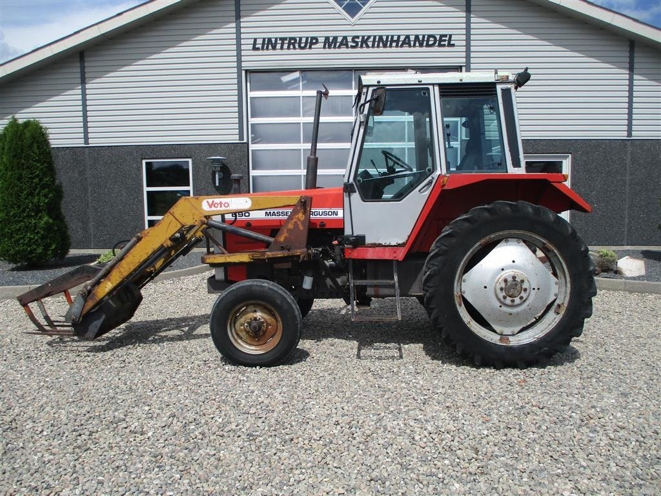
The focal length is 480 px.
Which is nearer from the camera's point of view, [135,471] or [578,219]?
[135,471]

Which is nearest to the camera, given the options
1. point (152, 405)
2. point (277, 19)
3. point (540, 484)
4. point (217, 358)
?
point (540, 484)

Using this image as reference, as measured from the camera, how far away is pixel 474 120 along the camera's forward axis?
4141mm

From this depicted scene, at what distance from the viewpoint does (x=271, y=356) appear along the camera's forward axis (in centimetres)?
396

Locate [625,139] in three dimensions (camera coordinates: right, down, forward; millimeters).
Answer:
(6515, -2405, 10641)

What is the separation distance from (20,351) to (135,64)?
324 inches

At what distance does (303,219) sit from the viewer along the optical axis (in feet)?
13.9

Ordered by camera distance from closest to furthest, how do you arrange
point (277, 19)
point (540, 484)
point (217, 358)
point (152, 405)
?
point (540, 484)
point (152, 405)
point (217, 358)
point (277, 19)

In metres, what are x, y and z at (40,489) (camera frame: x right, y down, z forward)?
(-1.45, 1.21, 2.41)

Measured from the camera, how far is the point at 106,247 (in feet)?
36.7

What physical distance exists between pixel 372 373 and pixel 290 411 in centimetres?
90

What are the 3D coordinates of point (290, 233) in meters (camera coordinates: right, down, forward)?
(-0.35, -0.13, 4.21)

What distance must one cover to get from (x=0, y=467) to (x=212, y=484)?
1196 mm

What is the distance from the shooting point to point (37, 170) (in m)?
9.06

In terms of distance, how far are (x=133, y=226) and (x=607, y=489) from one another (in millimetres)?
10680

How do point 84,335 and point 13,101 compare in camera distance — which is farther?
point 13,101

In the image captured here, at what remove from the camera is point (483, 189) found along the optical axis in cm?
414

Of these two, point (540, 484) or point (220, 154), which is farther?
point (220, 154)

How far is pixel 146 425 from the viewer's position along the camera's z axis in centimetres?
302

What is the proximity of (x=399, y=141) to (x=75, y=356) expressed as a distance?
11.5 feet

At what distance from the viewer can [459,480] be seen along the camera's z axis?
242cm

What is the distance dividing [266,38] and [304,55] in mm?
917

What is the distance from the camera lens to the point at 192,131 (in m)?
10.9
